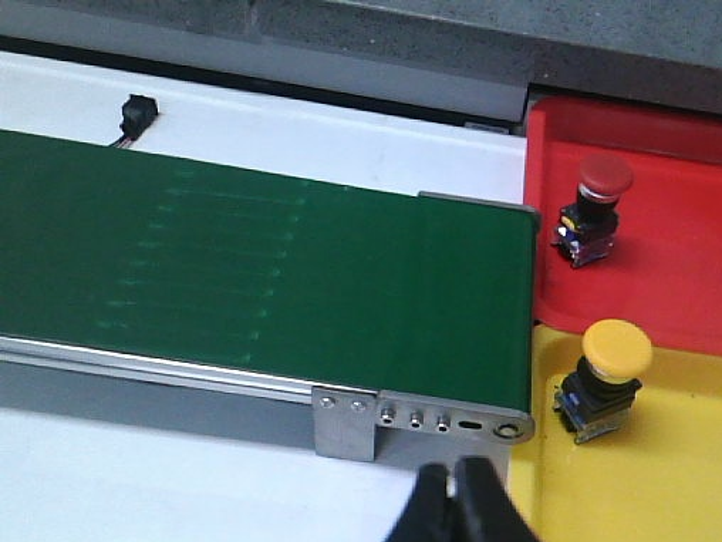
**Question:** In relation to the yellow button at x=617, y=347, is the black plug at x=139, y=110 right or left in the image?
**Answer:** left

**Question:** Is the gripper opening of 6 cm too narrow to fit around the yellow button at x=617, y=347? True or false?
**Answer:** false

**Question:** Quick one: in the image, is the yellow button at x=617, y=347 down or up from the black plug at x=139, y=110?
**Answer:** down

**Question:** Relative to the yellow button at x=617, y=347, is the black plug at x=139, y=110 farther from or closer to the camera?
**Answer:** farther

